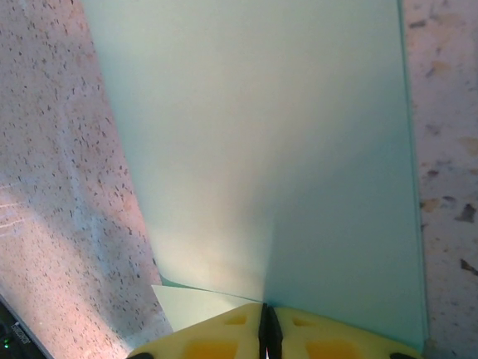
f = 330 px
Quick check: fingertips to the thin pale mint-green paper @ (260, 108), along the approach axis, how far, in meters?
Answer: 0.008 m
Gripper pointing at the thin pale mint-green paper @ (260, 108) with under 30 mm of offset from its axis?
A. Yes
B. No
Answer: B
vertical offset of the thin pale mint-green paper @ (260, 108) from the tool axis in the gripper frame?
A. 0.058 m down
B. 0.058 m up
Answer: B
